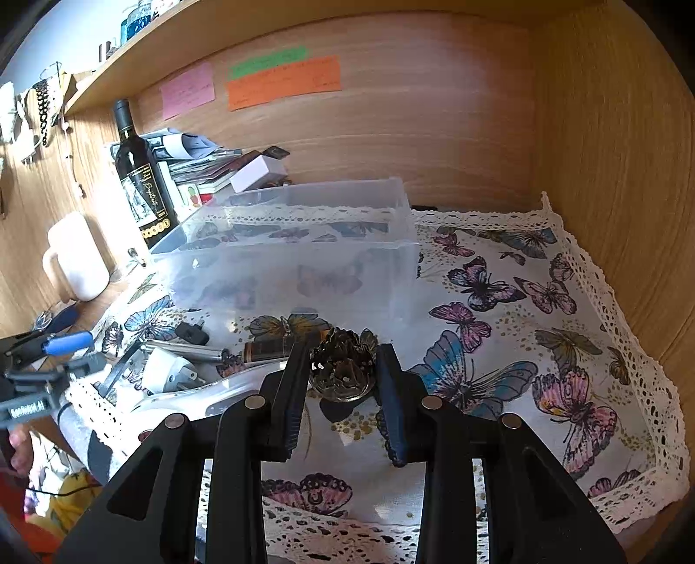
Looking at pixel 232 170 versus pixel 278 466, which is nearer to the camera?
pixel 278 466

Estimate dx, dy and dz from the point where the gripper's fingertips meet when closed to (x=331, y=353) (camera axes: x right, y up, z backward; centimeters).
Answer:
(-0.5, 0.7, 1.3)

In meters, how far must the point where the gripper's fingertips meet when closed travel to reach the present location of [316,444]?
0.062

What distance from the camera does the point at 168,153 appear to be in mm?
333

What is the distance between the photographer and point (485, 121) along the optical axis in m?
0.306

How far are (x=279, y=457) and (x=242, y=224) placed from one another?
1.249 feet

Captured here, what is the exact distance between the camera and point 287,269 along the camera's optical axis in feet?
0.672

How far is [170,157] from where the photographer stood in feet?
1.133

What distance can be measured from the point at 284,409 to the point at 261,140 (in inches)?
18.36

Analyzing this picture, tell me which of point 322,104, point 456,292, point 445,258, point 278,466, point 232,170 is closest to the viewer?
point 278,466

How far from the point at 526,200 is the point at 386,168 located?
0.815 ft

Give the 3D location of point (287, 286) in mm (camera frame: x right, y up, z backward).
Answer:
(-44, 1, -218)

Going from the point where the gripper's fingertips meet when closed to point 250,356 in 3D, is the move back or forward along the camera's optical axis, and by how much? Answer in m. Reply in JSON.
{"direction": "forward", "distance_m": 0.064}

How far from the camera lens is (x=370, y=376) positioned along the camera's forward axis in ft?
0.376

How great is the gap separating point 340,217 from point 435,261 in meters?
0.152

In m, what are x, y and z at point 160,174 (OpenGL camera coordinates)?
(-0.290, 0.183, -0.330)

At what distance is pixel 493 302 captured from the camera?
0.220 m

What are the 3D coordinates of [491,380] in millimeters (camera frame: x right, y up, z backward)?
(103, -63, -155)

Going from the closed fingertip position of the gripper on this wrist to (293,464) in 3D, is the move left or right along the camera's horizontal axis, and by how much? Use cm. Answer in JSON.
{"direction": "left", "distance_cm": 2.9}

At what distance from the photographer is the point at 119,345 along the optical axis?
0.719 feet

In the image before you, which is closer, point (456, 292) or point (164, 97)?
point (456, 292)

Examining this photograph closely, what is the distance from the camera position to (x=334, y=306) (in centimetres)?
22.8

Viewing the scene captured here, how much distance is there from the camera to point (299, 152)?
0.414 meters

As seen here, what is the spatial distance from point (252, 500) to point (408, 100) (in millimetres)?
448

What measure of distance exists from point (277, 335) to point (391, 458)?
5.21 inches

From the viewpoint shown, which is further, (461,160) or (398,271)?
(461,160)

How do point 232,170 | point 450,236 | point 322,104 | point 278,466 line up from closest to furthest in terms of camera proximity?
point 278,466, point 450,236, point 322,104, point 232,170
